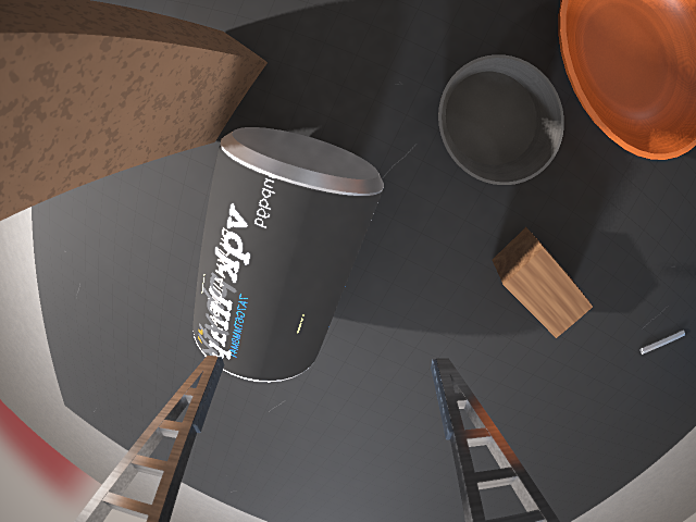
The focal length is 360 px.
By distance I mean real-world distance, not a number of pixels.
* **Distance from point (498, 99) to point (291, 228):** 4.8 in
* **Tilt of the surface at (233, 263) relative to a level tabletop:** 13°
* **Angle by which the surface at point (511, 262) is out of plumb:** 0°
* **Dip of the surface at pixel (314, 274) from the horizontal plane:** 39°
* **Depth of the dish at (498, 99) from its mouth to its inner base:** 0.9 in
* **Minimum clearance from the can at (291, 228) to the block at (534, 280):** 2.9 in
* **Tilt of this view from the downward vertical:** 27°
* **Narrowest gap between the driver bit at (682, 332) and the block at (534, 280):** 3.8 in
